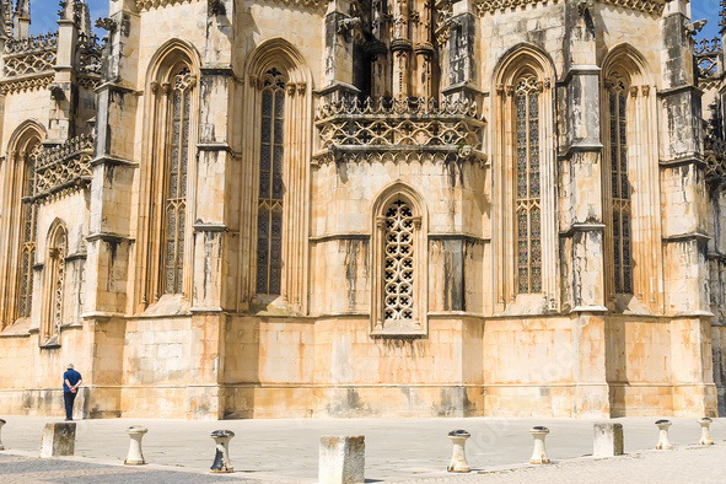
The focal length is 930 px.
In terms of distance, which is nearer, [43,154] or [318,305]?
[318,305]

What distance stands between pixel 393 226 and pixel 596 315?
6.50m

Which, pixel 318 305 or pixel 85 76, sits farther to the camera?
pixel 85 76

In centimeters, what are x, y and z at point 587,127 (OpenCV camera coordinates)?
(669, -342, 2727)

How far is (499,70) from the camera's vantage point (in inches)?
1168

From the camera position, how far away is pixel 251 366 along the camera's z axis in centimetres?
2803

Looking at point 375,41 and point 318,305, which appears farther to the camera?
point 375,41

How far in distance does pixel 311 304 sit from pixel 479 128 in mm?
7631

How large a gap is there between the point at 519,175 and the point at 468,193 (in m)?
2.20

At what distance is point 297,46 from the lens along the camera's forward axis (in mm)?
29996

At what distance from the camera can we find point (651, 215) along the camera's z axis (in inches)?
1123

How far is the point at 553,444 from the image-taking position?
17.7 metres

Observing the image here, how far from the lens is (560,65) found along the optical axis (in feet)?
94.1

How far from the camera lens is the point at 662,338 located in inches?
1099

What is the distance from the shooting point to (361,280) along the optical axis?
2751 centimetres

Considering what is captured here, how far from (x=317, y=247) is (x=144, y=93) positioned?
757 cm

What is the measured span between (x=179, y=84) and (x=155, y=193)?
3628 mm

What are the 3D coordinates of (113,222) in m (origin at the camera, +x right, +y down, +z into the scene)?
(-7.70, -0.61, 29.38)

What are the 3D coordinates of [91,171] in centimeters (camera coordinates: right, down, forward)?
(-886, -233, 3101)

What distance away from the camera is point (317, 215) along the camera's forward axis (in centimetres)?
2926

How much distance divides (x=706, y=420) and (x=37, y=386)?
79.6 ft
